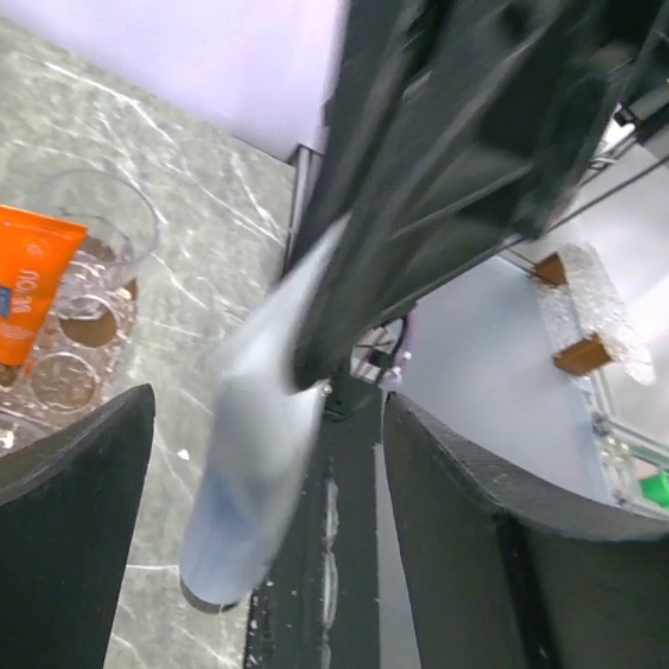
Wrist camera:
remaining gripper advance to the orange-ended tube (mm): 137
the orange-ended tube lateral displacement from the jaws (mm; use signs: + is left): 130
